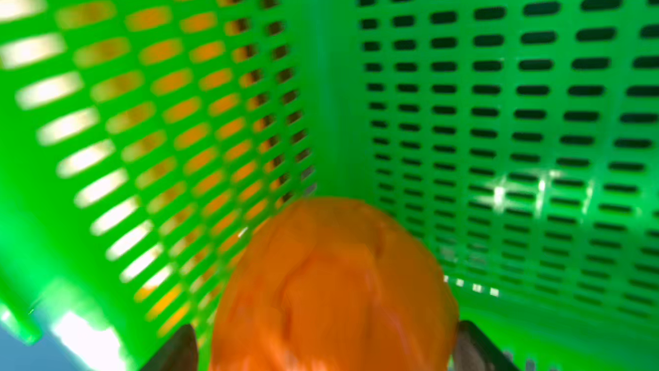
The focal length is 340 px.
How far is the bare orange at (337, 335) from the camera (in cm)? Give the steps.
Physical span ≈ 7.1 cm
Edge pixels: (212, 335), (456, 335)
Span in pixels = 456 - 212 = 244 px
Depth = focal length * physical span / span in pixels = 340 * 7.1 / 244 = 9.9 cm
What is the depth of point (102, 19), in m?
0.079
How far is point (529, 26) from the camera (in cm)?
8.8
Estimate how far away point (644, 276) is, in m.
0.103
